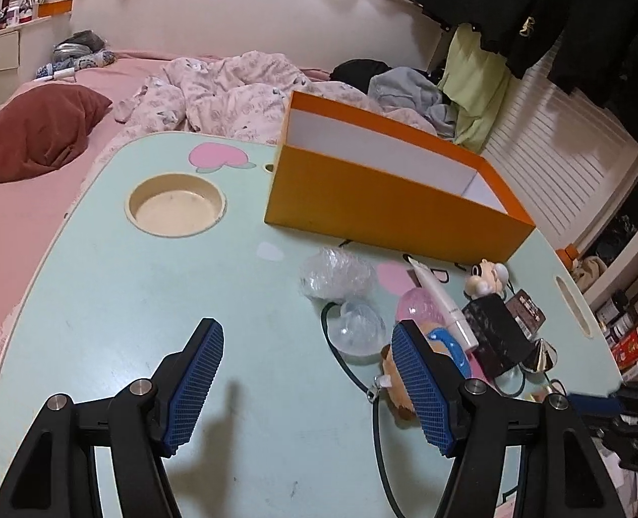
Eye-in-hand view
What's the camera depth reading for the point at 233,395?
A. 29.9 centimeters B. 6.4 centimeters C. 13.9 centimeters
C
More than 9 centimeters between the camera and the point at 270,398?
A. Yes B. No
A
How far into the scene is the point at 125,166, counting from the camera?
A. 82.1 centimeters B. 43.3 centimeters C. 22.8 centimeters D. 12.0 centimeters
C
So how far away from us is the point at 519,268 in this picture?
A. 55.0 centimeters B. 31.4 centimeters
B
Estimate the extra distance from the camera to the point at 238,26 compared with the point at 78,170.
A. 93.6 centimeters B. 55.6 centimeters
B
Give me the range from the camera to the point at 254,320.
A. 17.4 centimeters B. 11.8 centimeters C. 8.0 centimeters D. 5.4 centimeters
A
How much distance lies between the point at 270,398 and the point at 519,268, point to point?
A. 49.2 centimeters B. 31.8 centimeters
B
Say how far the point at 238,26 is from the point at 78,170.
A. 104.0 centimeters B. 227.1 centimeters C. 335.6 centimeters D. 153.6 centimeters
A
